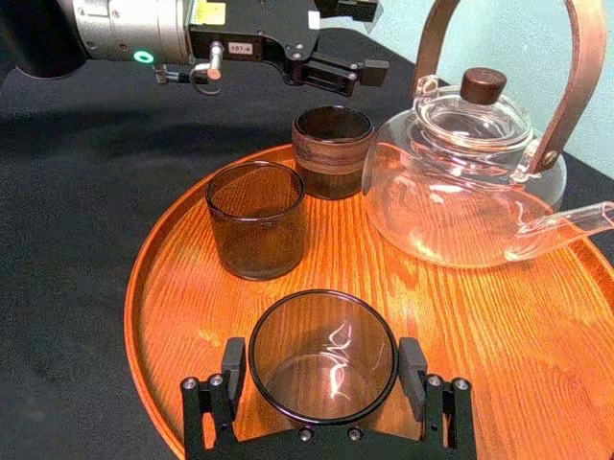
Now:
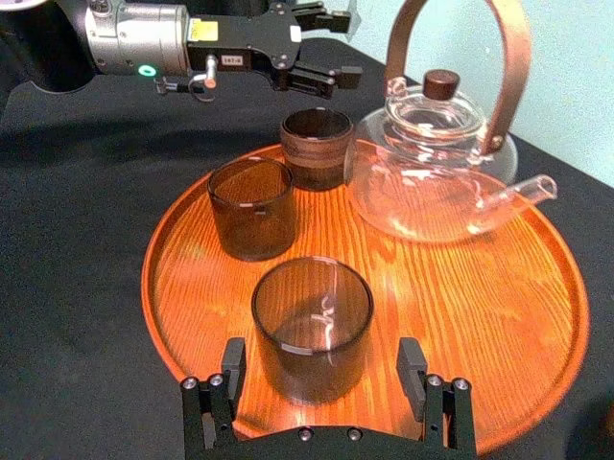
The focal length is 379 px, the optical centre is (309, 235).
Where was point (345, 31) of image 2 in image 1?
[369, 19]
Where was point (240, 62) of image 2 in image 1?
[249, 51]
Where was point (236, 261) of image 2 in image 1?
[236, 278]
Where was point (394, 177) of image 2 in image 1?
[419, 189]
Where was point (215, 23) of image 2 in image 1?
[222, 5]
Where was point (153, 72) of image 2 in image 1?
[150, 58]
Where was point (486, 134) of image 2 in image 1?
[538, 149]
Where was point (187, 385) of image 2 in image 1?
on the gripper
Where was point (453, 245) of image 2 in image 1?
[484, 272]
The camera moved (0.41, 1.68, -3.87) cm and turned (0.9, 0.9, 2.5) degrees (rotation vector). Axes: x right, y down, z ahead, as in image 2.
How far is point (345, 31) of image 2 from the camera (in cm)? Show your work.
Same point in image 1: (369, 19)
Lens distortion: small
Corrected for the turn = (369, 19) rotated by (-0.9, -0.9, -2.5) degrees = (353, 25)
Disparity in x = 353 - 345 = 8 px, too small to triangulate
Depth by eye: about 37.1 cm
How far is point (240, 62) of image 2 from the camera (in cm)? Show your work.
Same point in image 1: (249, 51)
Lens distortion: small
Corrected for the turn = (249, 51) rotated by (-0.9, -0.9, -2.5) degrees = (236, 61)
Disparity in x = 236 - 240 = -4 px, too small to triangulate
Depth by eye: about 33.4 cm
